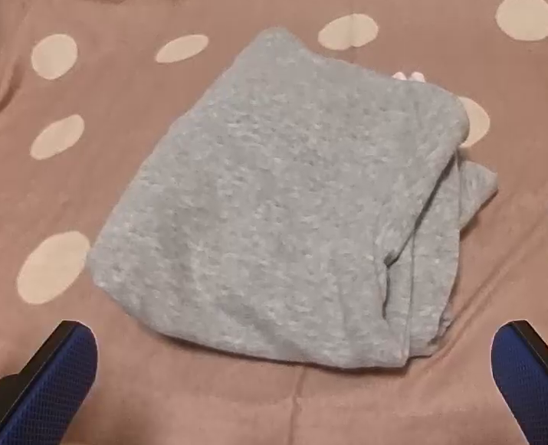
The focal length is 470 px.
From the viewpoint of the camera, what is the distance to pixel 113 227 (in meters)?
0.27

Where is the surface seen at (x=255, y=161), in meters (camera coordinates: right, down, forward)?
(-0.012, -0.038, 0.295)

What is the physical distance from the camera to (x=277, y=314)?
0.24 meters

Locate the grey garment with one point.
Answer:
(293, 193)

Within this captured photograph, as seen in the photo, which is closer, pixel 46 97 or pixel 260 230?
pixel 260 230

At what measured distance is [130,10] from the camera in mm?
591

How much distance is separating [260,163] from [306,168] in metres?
0.03

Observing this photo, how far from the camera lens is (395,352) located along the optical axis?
8.43 inches

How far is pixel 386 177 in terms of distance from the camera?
0.897 ft

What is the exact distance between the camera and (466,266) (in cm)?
27.2

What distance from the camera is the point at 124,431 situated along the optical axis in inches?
9.60

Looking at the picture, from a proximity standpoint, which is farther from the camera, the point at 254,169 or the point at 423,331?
the point at 254,169

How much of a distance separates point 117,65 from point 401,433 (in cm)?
51.9

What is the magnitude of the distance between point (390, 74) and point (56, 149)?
348mm

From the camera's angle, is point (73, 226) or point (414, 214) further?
point (73, 226)

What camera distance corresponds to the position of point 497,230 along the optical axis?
11.18 inches

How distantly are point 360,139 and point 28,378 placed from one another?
0.848 ft

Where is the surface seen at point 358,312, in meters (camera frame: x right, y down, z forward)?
(0.041, 0.045, 0.227)
